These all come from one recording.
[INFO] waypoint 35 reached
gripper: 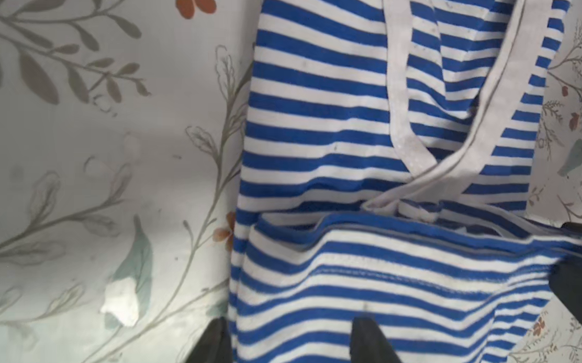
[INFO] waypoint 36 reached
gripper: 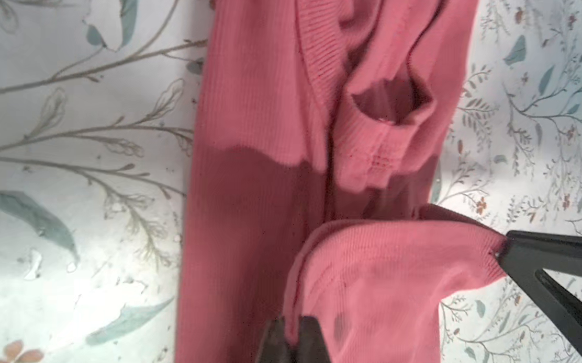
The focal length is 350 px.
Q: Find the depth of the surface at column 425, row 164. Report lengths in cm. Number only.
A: 19.5
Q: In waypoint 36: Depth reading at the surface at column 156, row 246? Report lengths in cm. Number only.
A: 14.2
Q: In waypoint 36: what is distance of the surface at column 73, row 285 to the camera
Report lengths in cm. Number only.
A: 13.0
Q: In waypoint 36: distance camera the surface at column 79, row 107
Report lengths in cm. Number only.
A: 11.5
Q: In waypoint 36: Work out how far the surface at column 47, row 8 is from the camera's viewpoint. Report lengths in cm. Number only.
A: 10.3
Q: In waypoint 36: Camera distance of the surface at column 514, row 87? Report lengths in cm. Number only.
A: 26.5
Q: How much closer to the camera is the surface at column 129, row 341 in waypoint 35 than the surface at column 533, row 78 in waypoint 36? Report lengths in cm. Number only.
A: 15.4
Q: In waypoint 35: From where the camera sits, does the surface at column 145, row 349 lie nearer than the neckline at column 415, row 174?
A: yes
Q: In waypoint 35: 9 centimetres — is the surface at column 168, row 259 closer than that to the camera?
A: no
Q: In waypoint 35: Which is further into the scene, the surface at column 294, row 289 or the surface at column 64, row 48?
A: surface at column 294, row 289
